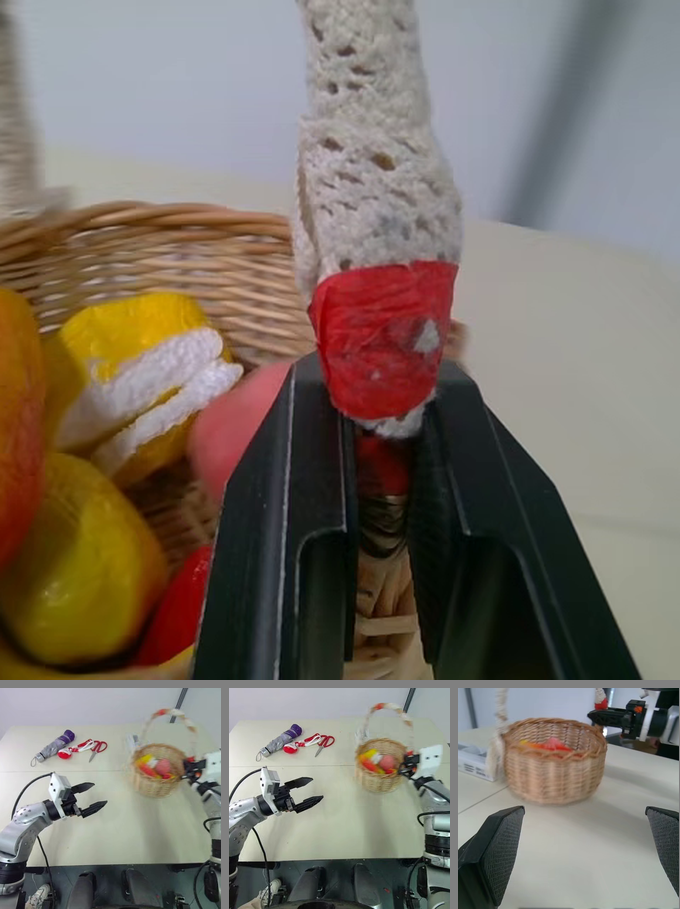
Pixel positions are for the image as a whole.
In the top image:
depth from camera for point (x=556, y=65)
approx. 80.9 cm

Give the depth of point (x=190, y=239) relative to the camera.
approx. 25.6 cm

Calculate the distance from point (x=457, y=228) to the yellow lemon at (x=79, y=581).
approx. 13.6 cm

